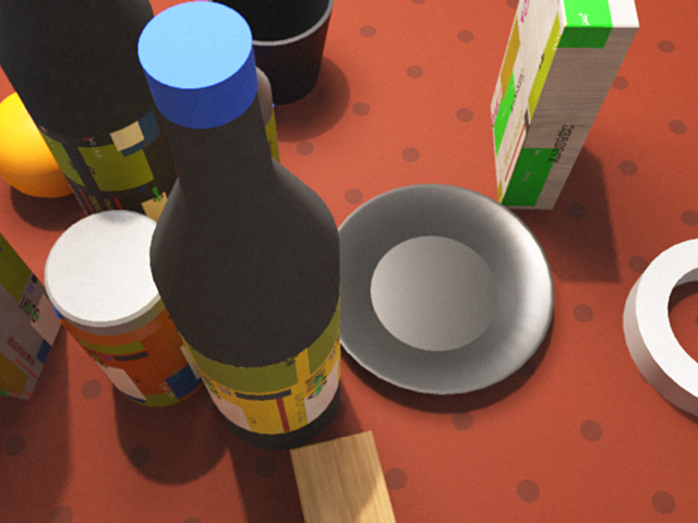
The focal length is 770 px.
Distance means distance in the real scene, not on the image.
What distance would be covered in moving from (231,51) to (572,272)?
0.360m

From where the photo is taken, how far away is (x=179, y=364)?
0.416m

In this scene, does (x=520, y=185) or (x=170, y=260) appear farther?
(x=520, y=185)

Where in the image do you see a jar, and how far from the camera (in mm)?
[119, 307], 353 mm

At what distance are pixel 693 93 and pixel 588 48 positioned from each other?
0.755 ft

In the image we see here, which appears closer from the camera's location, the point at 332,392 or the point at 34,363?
the point at 332,392

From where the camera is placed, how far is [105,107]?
356mm

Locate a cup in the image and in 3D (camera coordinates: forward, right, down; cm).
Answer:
[291,56], at (51.1, -3.8, -13.7)

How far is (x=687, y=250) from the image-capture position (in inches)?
19.24

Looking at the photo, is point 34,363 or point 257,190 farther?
point 34,363

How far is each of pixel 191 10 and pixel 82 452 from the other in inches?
12.83

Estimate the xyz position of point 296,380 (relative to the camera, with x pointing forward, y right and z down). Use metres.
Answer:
(0.349, -0.024, 0.054)

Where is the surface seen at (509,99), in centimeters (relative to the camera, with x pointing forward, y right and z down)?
(50.0, 10.4, -10.4)

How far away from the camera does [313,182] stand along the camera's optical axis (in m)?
0.538

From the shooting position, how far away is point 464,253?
50.9 centimetres

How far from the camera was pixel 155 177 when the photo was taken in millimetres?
419

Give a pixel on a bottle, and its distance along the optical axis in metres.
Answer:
(241,238), 0.258 metres

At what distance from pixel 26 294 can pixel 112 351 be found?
9.7cm

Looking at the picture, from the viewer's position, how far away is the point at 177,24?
20.4 cm

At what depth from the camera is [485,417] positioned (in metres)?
0.463
